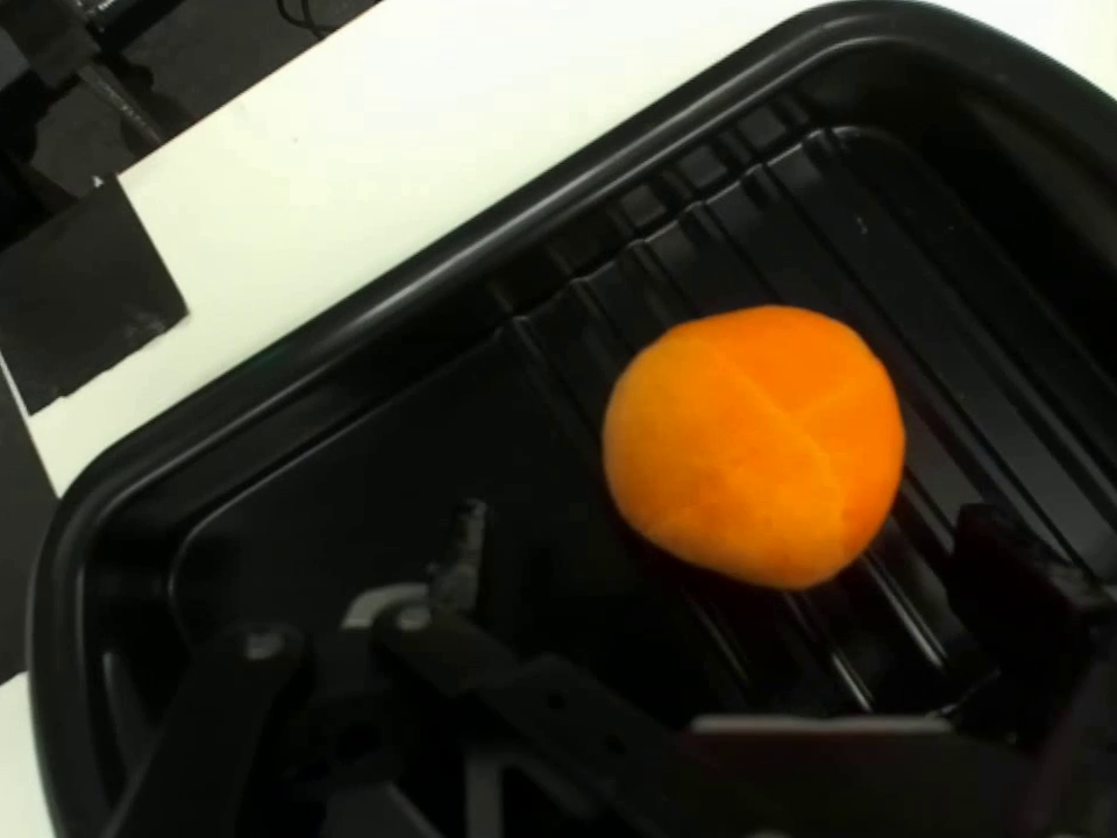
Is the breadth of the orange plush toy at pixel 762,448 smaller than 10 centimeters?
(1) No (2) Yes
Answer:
2
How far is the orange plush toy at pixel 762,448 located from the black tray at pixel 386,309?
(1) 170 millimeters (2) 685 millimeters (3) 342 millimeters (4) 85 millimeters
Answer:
4
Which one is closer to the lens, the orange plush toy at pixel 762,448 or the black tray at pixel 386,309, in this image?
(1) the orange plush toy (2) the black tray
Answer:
1
